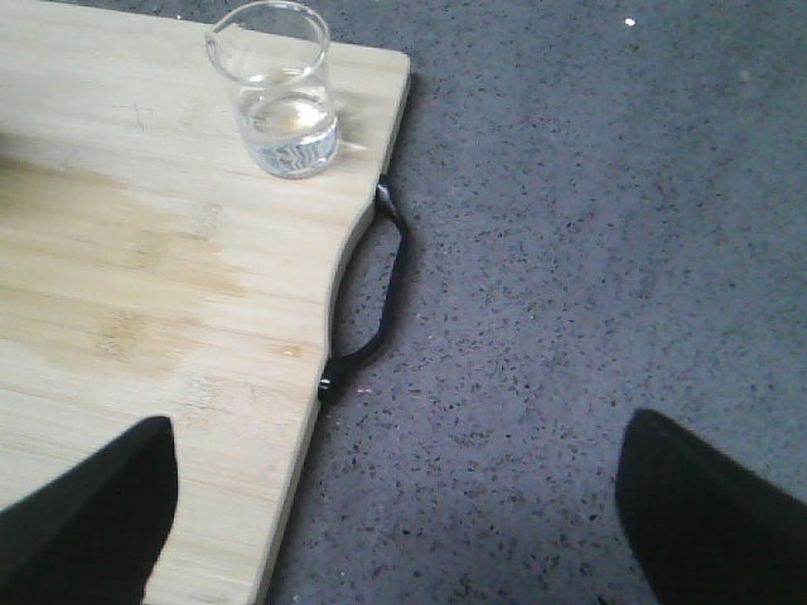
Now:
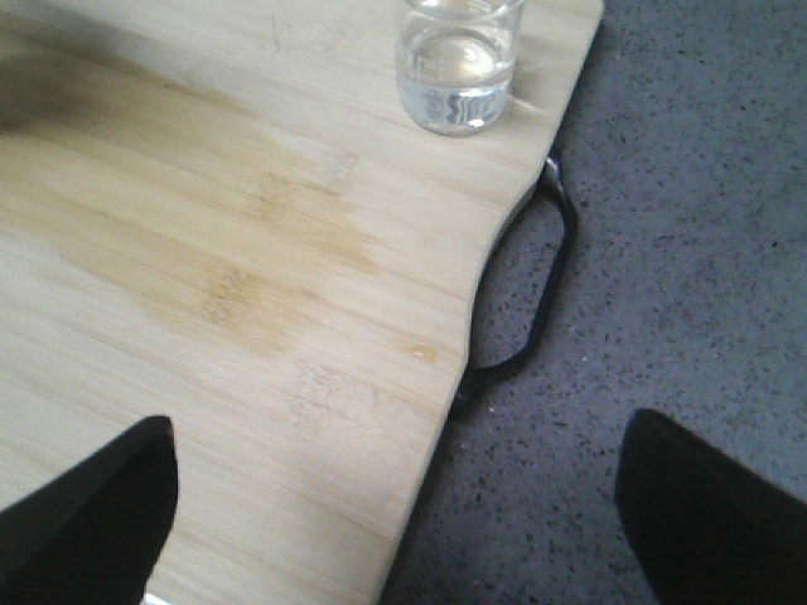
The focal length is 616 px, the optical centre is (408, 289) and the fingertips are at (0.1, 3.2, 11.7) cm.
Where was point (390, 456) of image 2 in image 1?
[269, 436]
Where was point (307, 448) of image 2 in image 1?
[198, 443]
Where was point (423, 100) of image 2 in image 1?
[266, 154]
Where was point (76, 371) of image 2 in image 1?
out of view
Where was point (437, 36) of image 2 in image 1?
[272, 101]
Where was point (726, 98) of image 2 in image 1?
[520, 120]
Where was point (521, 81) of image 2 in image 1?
[350, 128]
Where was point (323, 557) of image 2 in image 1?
[220, 526]
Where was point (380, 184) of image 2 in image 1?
[241, 225]
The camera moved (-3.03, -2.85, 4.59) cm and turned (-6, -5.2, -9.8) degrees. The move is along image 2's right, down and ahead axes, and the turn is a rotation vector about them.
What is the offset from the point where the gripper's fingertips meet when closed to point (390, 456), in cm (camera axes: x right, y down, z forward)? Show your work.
Same point in image 1: (269, 436)
Lens distortion: small
Without the rotation = (269, 436) rotated by (6, 5.2, 9.8) degrees = (312, 348)
Parallax in y = 348 - 456 = -108 px
Pixels from centre = 348 - 289 = 59 px
Depth = (focal length * move down - pixels from centre * move ahead) / parallax = (616 * (-2.85) - 59 * 4.59) / (-108) = (-1755.6 - 270.81) / (-108) = -2026.41 / (-108) = 18.8 cm
Right of the camera = (x - centre x) * depth / focal length = (390 - 408) * 18.8 / 616 = -0.5 cm
Down from the camera = (y - centre y) * depth / focal length = (456 - 289) * 18.8 / 616 = 5.1 cm
Offset = (right, down, depth) - fingertips = (-0.5, 5.1, 18.8) - (0.1, 3.2, 11.7) = (-0.6, 1.9, 7.1) cm
Is that point where the fingertips would close? no
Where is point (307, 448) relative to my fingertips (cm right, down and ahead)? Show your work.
Same point in image 1: (198, 443)
Lens distortion: small
Without the rotation = (198, 443) rotated by (6, 5.2, 9.8) degrees = (245, 342)
Parallax in y = 342 - 448 = -106 px
Pixels from centre = 342 - 289 = 53 px
Depth = (focal length * move down - pixels from centre * move ahead) / parallax = (616 * (-2.85) - 53 * 4.59) / (-106) = (-1755.6 - 243.27) / (-106) = -1998.87 / (-106) = 18.9 cm
Right of the camera = (x - centre x) * depth / focal length = (307 - 408) * 18.9 / 616 = -3.1 cm
Down from the camera = (y - centre y) * depth / focal length = (448 - 289) * 18.9 / 616 = 4.9 cm
Offset = (right, down, depth) - fingertips = (-3.1, 4.9, 18.9) - (0.1, 3.2, 11.7) = (-3.2, 1.7, 7.2) cm
Is that point where the fingertips would close? no
